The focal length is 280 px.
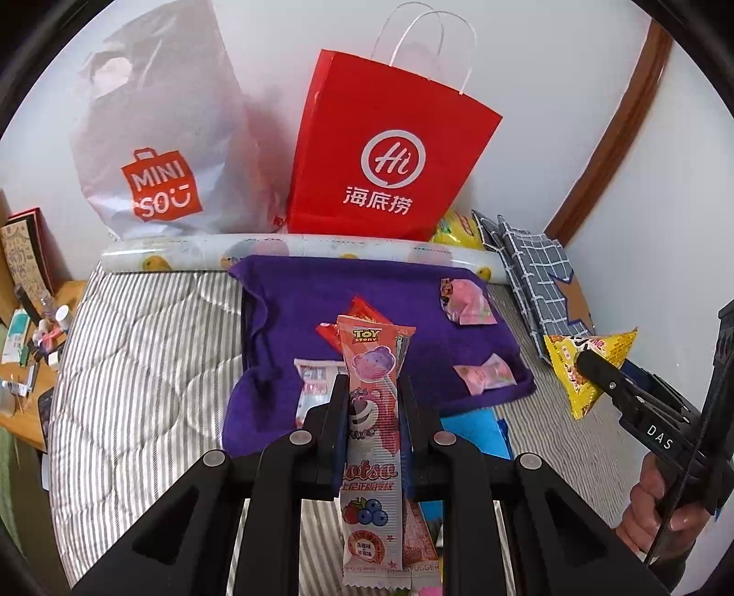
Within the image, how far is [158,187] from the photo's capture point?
8.77 inches

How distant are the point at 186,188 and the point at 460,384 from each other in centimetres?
38.4

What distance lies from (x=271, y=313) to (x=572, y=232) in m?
0.780

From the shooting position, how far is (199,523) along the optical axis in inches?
1.52

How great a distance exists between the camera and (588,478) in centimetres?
28.3

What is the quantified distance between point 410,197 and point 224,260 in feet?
0.852

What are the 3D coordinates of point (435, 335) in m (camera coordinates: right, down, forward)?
(0.082, 0.030, 0.363)

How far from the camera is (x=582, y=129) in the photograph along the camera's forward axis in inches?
16.65

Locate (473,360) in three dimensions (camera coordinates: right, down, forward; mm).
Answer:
(133, 63, 355)

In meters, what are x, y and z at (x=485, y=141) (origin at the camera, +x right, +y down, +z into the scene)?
(0.150, -0.228, 0.304)

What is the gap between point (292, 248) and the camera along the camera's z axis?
0.322 m

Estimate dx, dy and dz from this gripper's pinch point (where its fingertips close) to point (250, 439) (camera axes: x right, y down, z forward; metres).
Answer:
(-0.094, 0.064, 0.058)

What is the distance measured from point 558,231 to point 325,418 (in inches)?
32.25

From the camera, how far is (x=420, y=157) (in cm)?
32.2

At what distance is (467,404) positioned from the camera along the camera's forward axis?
0.269m

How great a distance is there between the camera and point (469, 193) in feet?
1.766

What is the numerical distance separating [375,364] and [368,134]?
0.948ft

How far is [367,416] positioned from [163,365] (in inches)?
9.61

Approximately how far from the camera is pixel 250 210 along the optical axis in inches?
12.32

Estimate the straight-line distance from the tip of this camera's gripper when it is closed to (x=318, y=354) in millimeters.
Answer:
168

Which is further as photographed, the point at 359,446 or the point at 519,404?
the point at 519,404

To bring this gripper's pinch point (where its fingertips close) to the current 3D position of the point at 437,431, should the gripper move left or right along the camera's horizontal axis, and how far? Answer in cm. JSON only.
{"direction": "right", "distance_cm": 2.0}

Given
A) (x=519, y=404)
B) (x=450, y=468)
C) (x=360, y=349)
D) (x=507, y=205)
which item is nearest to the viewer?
(x=450, y=468)

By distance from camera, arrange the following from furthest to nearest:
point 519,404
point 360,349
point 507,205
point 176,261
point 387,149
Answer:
point 507,205 → point 519,404 → point 387,149 → point 176,261 → point 360,349

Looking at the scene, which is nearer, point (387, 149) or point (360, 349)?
point (360, 349)

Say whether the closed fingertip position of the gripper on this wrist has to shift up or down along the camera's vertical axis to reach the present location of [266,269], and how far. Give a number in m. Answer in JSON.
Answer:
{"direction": "up", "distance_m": 0.085}

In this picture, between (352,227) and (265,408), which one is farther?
(352,227)
